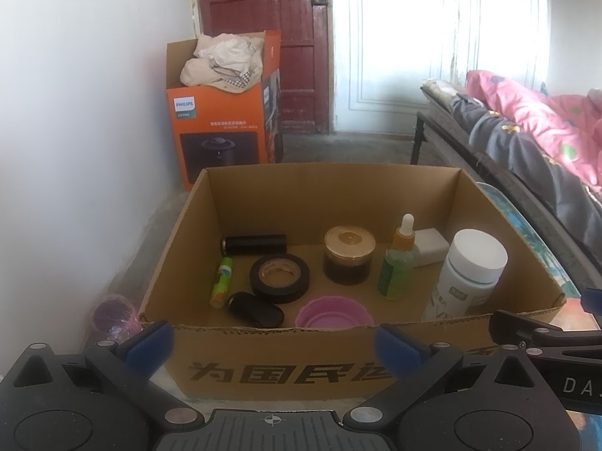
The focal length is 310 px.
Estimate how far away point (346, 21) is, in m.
1.472
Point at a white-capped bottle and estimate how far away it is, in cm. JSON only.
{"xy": [471, 275], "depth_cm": 20.7}
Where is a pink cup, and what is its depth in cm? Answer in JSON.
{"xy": [334, 313], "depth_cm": 29.3}
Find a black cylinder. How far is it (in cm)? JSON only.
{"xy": [255, 244], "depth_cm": 37.4}
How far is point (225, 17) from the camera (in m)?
1.512
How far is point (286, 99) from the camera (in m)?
1.854
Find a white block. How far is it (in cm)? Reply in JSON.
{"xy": [430, 247], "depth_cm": 33.9}
